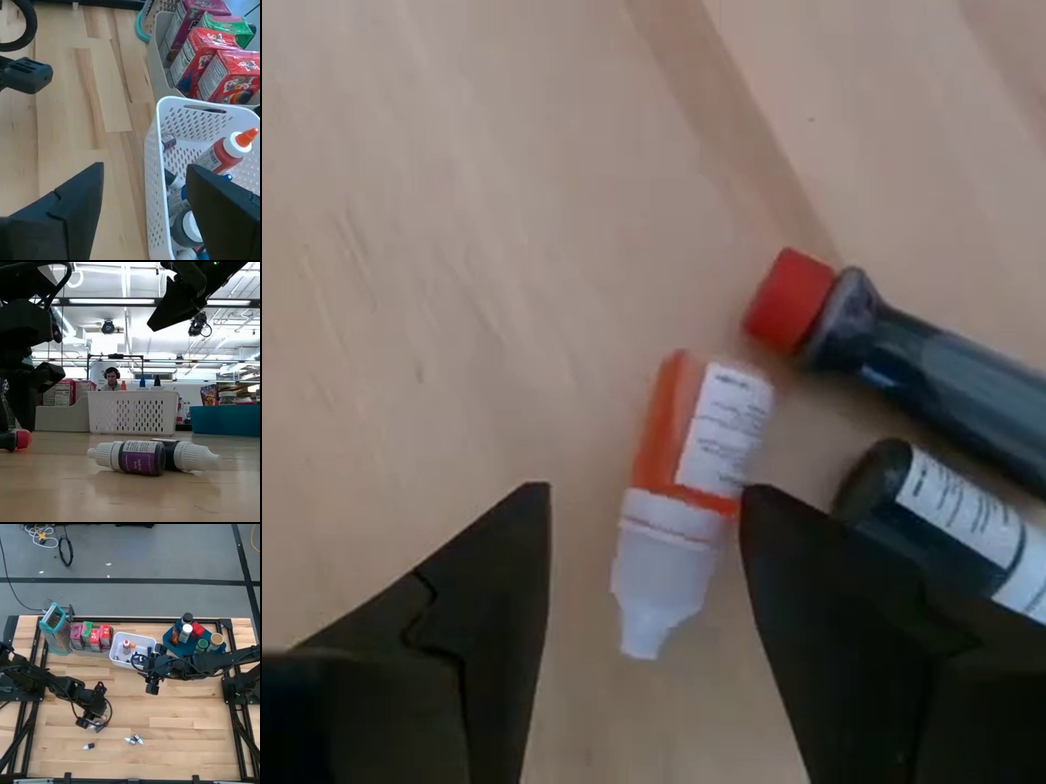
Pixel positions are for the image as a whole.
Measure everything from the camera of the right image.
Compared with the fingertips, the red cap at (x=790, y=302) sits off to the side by 1 inch right.
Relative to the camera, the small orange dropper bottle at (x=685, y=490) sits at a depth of 4 inches.
